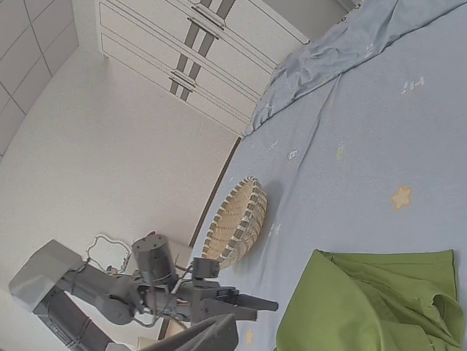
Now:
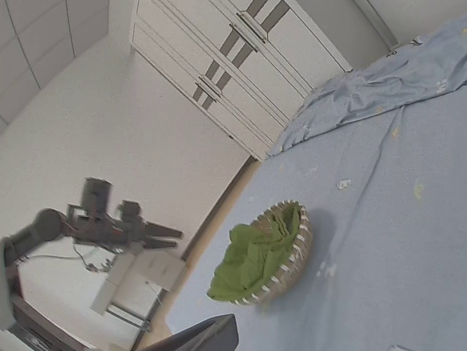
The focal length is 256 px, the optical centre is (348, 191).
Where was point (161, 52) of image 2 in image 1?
[131, 55]
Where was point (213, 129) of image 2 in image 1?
[196, 118]
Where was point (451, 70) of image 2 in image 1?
[375, 34]
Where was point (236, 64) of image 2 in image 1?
[202, 53]
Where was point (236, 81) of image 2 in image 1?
[206, 69]
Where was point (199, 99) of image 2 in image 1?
[176, 92]
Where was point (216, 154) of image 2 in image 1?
[205, 141]
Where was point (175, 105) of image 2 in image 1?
[155, 102]
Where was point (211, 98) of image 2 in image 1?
[187, 89]
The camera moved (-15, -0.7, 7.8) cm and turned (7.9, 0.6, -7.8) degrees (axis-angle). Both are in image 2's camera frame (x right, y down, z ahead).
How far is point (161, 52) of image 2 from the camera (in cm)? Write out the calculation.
Same point in image 1: (131, 55)
Lens distortion: too large to triangulate
Depth by eye ≈ 170.1 cm
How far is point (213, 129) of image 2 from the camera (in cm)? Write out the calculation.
Same point in image 1: (196, 118)
Lens distortion: too large to triangulate
Depth by eye ≈ 315.9 cm
